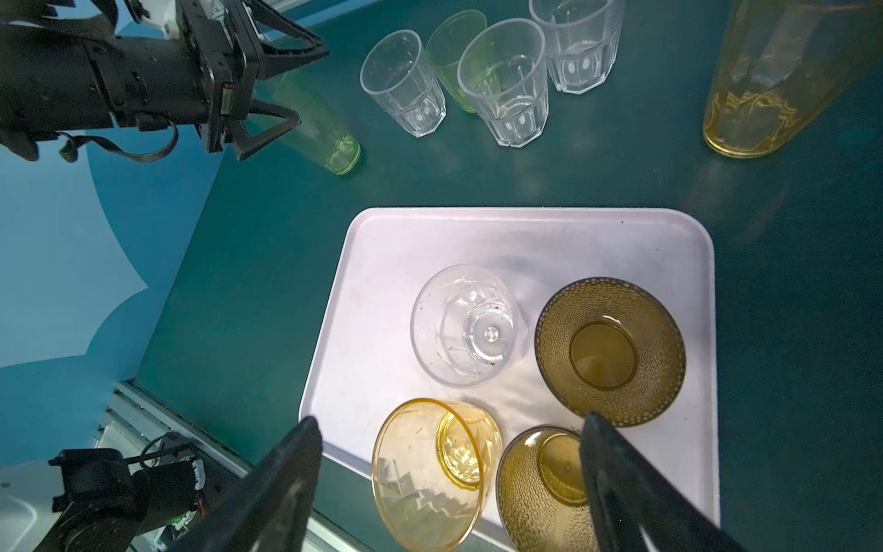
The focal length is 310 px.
Prompt: Measure how far the tall amber tumbler is from the gripper's fingertips. Measure in centimetres. No need to be exact.
Response: 27cm

